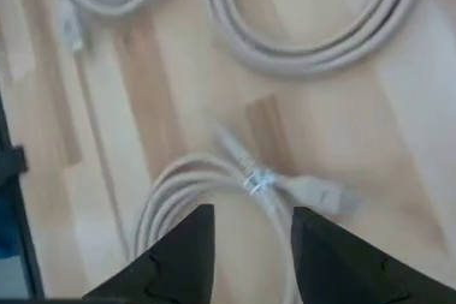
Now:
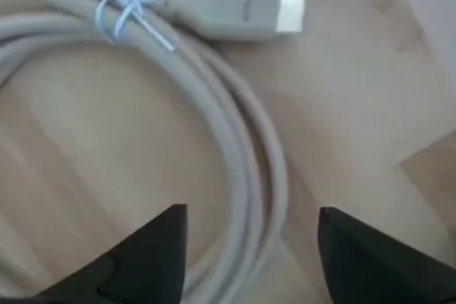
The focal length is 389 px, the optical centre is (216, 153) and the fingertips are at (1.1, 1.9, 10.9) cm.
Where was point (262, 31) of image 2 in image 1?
[329, 211]
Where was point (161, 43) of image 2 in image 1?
[270, 208]
